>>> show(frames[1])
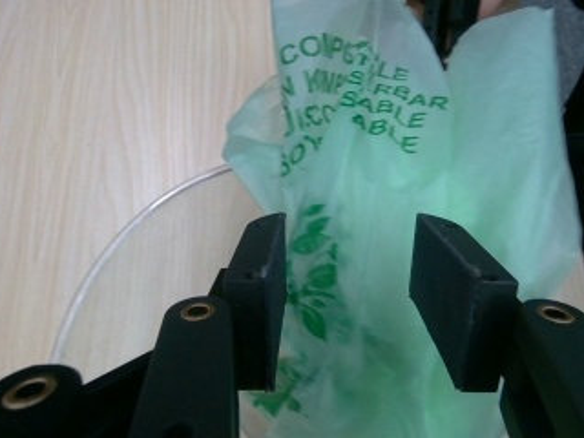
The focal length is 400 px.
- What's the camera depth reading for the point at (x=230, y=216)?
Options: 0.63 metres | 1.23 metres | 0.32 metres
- 0.32 metres
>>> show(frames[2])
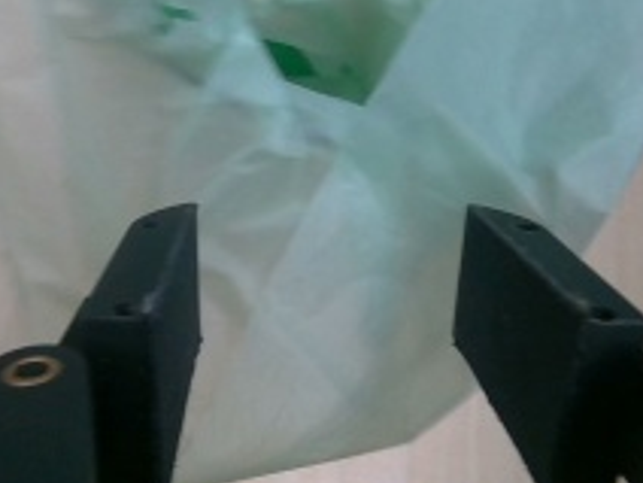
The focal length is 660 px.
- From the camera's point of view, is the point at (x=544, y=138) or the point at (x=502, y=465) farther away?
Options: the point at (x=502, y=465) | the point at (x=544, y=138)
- the point at (x=502, y=465)
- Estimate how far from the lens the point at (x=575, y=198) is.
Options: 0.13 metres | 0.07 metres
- 0.13 metres
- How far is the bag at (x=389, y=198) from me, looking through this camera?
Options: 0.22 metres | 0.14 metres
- 0.14 metres
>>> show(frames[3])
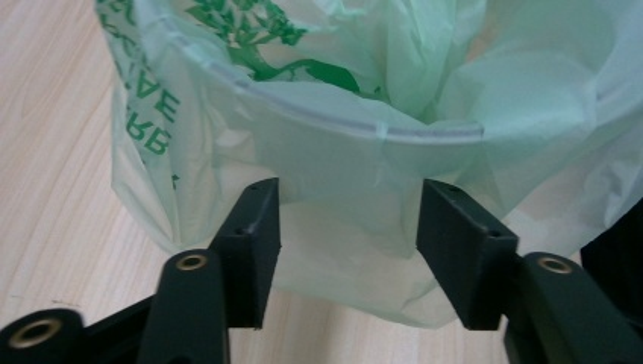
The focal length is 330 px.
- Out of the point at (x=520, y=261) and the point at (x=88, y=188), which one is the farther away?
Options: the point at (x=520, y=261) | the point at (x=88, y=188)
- the point at (x=88, y=188)
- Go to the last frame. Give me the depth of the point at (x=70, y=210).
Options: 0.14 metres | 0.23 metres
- 0.23 metres
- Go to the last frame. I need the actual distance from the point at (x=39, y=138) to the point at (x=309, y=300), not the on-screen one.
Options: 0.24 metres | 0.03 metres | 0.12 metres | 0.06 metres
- 0.24 metres
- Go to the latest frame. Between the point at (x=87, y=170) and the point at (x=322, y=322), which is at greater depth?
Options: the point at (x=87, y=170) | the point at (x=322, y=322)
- the point at (x=87, y=170)
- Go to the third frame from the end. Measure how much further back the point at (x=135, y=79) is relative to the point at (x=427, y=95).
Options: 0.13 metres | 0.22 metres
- 0.22 metres
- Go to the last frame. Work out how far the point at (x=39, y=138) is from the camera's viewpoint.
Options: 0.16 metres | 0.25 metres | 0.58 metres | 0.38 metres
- 0.25 metres
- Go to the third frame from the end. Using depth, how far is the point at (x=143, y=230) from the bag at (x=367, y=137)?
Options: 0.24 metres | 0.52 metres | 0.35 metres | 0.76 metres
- 0.24 metres
